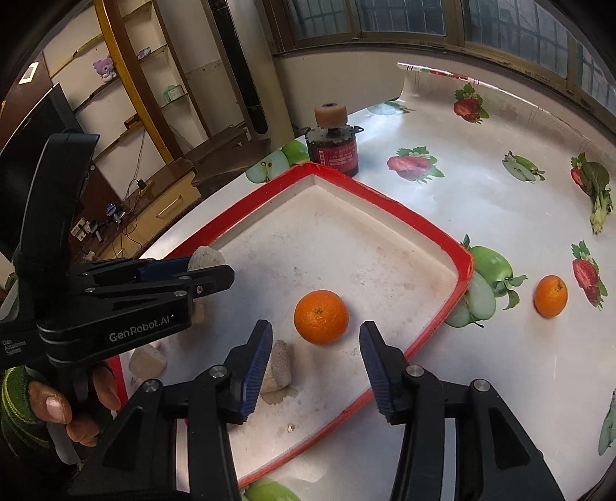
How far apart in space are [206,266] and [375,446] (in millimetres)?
174

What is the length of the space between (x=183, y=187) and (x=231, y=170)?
2.485 feet

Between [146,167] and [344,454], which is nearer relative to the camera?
[344,454]

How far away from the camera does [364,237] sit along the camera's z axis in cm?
20.9

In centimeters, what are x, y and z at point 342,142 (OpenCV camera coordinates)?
(3.0, -13.1, 22.8)

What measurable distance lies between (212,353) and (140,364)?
0.069 m

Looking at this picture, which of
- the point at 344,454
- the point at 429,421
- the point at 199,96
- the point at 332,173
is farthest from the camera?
the point at 199,96

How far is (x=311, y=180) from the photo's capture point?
26.2 centimetres

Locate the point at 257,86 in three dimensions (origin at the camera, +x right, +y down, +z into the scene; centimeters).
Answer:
(-41.8, -131.3, 134.5)

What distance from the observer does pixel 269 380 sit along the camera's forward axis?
12.8 cm

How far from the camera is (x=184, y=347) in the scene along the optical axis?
0.583ft

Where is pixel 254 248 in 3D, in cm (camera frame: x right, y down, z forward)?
(-5.8, -1.6, 22.6)

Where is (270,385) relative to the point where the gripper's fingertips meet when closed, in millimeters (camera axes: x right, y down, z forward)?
(-28, 36, 0)

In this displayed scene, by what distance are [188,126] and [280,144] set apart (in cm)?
81.9

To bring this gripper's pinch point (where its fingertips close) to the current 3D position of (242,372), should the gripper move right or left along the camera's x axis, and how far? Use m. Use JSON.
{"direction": "left", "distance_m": 0.027}

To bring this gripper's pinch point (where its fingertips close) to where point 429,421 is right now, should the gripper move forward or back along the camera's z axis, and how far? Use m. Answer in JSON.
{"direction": "back", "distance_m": 0.078}

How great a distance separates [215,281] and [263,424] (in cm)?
10.6

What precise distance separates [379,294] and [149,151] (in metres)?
2.073

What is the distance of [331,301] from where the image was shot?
5.83 inches

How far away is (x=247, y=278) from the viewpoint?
0.208 metres

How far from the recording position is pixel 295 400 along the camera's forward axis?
5.59 inches

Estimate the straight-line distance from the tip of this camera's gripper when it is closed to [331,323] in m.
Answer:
0.017

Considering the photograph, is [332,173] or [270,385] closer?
[270,385]

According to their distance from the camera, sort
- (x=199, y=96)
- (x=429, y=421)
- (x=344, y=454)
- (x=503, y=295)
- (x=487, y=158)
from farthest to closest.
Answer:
(x=199, y=96)
(x=487, y=158)
(x=503, y=295)
(x=344, y=454)
(x=429, y=421)

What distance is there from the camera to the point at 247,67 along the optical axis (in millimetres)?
1181

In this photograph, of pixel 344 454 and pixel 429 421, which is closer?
pixel 429 421

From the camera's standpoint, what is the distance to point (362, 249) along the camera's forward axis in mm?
201
